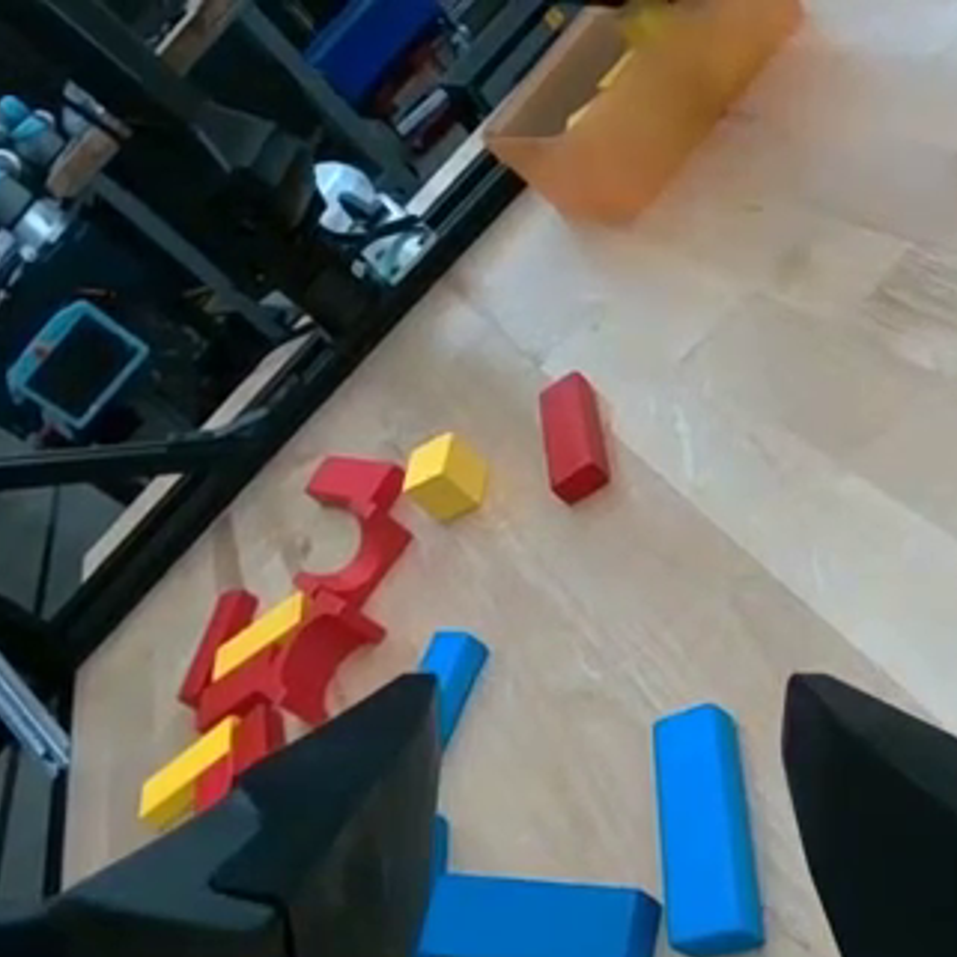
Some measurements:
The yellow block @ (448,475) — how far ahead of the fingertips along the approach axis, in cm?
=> 38.1
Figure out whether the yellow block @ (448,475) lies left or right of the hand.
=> left
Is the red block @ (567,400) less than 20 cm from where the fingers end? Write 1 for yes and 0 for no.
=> 0
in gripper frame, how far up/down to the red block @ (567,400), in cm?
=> 4.6 down
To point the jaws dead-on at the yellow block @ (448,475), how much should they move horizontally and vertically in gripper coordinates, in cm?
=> 5.3 to the left, then 8.7 down
